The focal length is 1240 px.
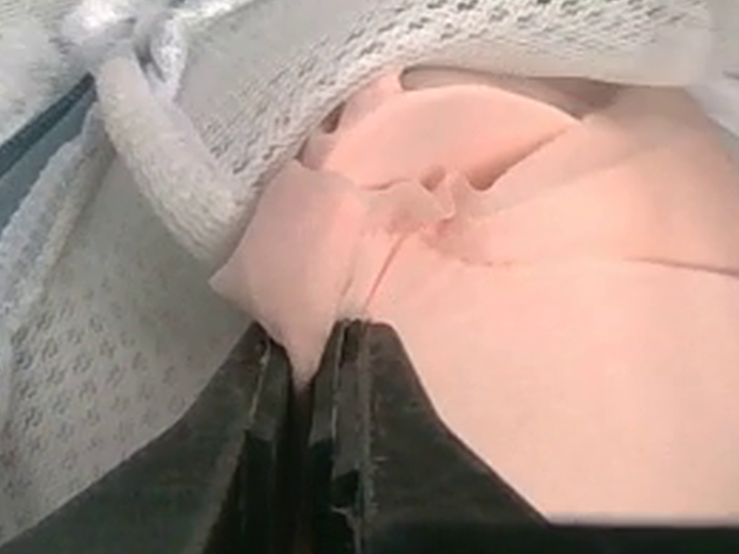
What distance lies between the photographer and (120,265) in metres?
0.17

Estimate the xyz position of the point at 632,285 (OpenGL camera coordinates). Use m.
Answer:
(0.043, -0.001, -0.201)

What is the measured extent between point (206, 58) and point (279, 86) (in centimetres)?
1.2

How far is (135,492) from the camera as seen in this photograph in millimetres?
91

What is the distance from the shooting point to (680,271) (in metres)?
0.20

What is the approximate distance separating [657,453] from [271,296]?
7.2 centimetres

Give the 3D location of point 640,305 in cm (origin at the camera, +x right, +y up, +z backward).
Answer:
(4.4, -0.4, -20.0)

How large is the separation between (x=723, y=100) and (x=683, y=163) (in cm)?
1.2

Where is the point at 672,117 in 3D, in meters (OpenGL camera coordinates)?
(0.049, 0.026, -0.200)

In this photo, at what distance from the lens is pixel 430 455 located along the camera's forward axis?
0.325 ft

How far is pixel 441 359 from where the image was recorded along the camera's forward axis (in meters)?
0.20

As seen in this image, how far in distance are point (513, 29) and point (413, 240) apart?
3.6 cm

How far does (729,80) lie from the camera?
0.19 metres

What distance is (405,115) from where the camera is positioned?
18.9 centimetres

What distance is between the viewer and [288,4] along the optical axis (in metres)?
0.18

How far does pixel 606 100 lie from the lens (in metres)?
0.20
